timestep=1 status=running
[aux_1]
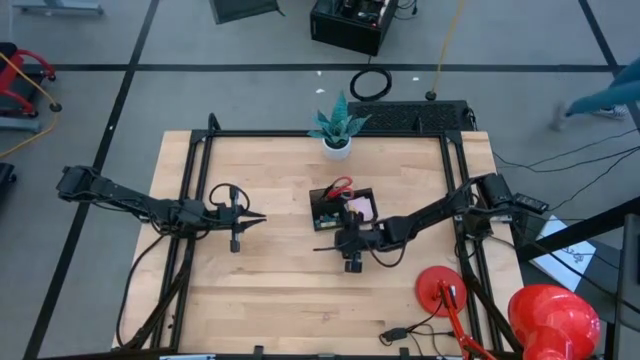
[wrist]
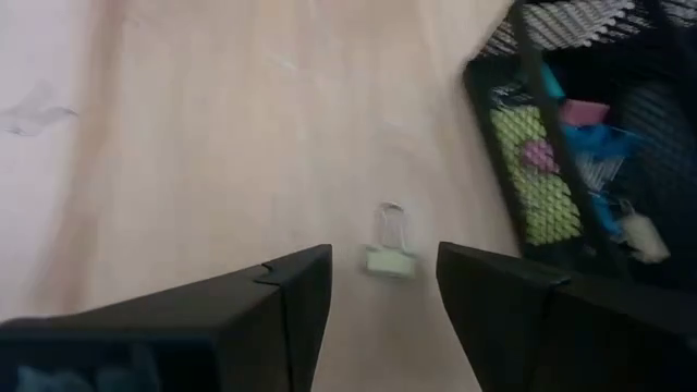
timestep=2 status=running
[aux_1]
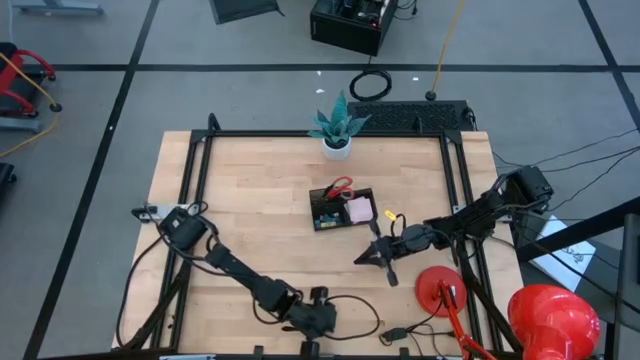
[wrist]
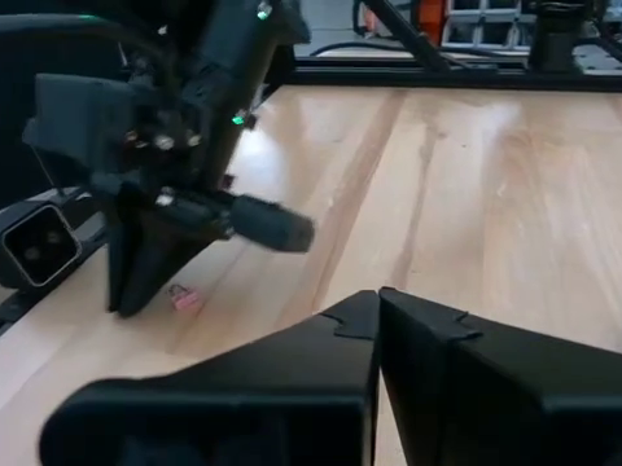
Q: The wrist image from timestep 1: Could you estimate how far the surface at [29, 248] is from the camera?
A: 10.5 centimeters
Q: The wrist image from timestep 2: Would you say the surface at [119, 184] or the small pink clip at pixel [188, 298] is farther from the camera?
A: the small pink clip at pixel [188, 298]
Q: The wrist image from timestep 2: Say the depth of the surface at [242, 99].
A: 23.5 centimeters
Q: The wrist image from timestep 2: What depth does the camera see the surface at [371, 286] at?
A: 26.5 centimeters
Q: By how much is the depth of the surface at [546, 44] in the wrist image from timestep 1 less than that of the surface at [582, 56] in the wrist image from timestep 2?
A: 37.3 centimeters
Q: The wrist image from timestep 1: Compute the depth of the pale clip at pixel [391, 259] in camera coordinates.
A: 11.9 centimeters
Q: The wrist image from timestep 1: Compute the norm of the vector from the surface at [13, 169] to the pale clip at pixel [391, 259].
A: 12.4 centimeters
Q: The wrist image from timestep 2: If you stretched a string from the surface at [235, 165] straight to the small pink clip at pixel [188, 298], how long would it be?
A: 18.0 centimeters
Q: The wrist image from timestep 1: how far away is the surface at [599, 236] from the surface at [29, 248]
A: 16.9 centimeters
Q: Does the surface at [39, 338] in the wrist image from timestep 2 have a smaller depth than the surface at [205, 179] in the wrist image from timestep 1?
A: no
